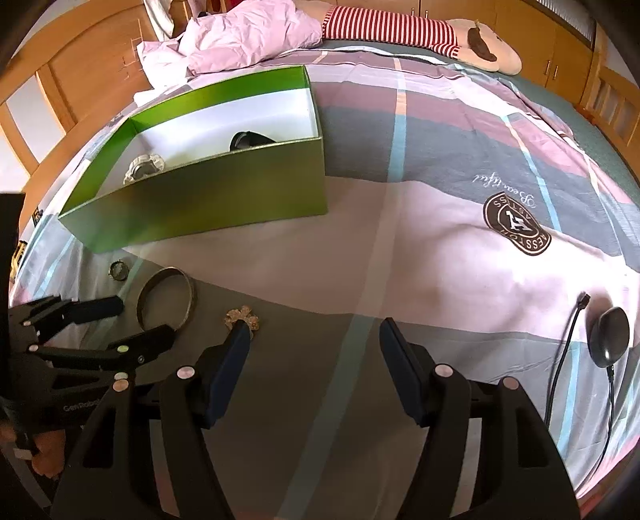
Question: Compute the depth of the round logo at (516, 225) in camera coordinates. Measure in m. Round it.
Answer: about 0.18 m

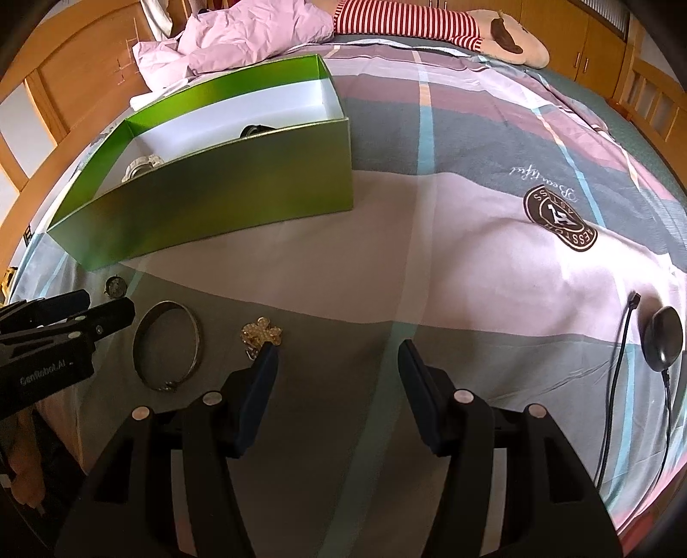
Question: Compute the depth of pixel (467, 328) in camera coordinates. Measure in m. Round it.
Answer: about 0.14 m

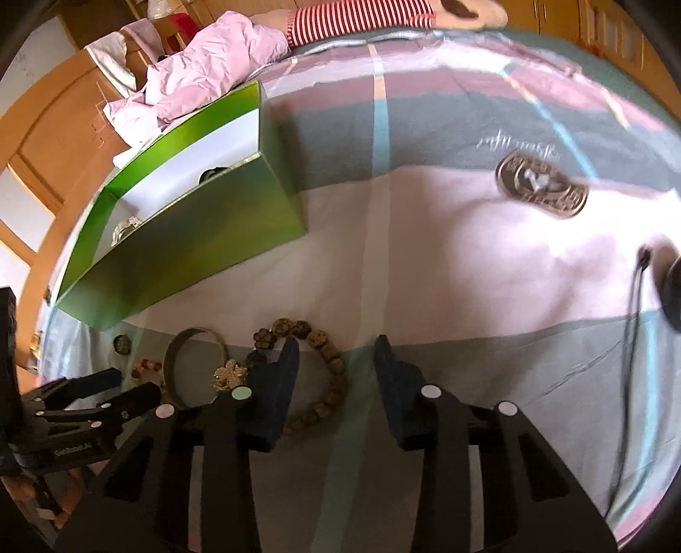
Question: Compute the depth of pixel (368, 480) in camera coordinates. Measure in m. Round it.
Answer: about 0.10 m

